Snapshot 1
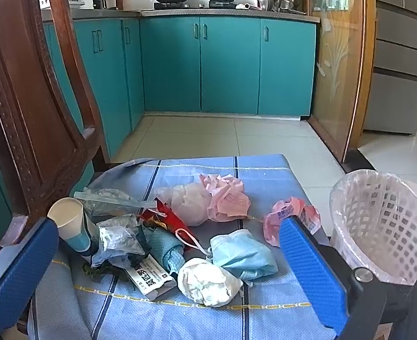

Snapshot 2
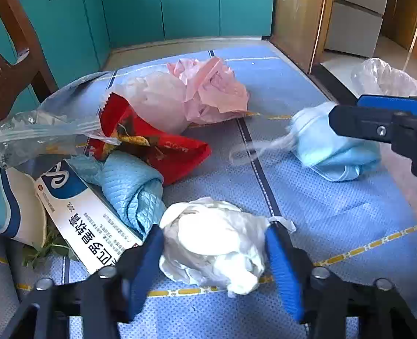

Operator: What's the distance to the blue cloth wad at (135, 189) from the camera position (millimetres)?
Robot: Its depth is about 140mm.
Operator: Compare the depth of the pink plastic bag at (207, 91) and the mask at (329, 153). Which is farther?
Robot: The pink plastic bag, I'd say.
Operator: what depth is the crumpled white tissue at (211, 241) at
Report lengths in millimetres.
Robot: Approximately 105mm.
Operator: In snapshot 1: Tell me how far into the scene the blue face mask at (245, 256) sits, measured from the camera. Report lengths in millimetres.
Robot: The camera is 310mm from the blue face mask at (245, 256).
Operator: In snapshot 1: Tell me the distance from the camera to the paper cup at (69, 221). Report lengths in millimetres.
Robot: Close to 291mm.
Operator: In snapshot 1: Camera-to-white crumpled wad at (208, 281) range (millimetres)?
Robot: It's 282mm away.
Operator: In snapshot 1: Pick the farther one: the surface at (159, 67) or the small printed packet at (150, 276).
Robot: The surface at (159, 67) sits farther back.
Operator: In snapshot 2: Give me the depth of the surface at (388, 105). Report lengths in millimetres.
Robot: It's about 120mm away.
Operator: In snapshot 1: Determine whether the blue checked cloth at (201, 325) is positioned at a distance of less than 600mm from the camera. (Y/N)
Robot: Y.
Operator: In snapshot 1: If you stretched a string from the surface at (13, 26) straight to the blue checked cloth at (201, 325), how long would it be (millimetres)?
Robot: It's about 446mm.
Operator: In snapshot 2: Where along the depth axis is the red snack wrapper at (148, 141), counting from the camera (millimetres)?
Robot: Around 149mm.
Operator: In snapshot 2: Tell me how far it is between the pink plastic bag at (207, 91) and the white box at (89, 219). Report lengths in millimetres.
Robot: Looks like 129mm.
